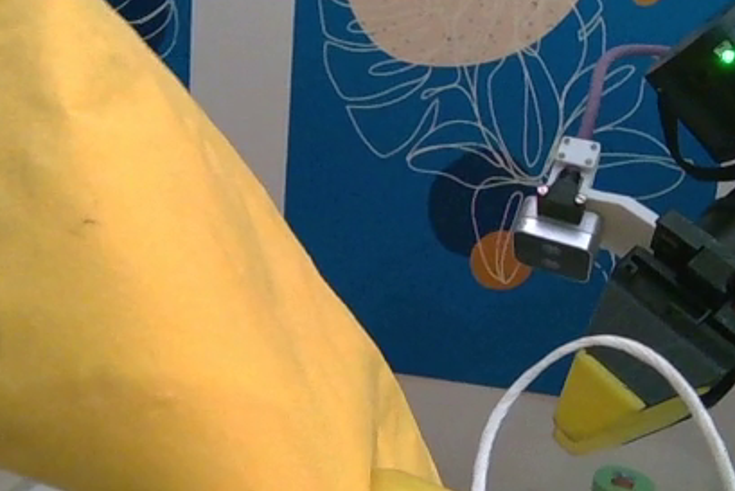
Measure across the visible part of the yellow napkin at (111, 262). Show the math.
Real span: about 4.4 cm
Opposite edges: (11, 470), (190, 99)
Span in the image = sqrt((190 - 11)^2 + (470 - 99)^2) = 412 px
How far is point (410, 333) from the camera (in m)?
0.739
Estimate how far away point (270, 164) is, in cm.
74.5
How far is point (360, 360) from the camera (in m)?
0.110
